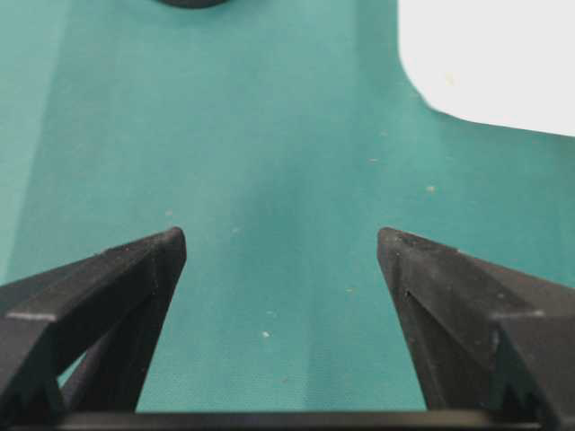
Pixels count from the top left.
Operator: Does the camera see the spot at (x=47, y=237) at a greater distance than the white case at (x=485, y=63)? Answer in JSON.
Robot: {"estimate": false}
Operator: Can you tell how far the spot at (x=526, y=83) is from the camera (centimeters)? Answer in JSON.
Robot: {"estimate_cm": 29.8}
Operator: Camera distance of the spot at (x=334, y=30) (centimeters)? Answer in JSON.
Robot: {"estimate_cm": 29.2}
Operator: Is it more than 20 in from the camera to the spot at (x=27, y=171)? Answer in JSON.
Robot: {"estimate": false}
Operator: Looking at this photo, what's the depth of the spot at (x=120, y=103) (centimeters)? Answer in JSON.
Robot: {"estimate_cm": 26.4}
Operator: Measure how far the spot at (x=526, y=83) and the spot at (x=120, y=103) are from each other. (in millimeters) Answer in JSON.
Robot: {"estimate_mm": 201}
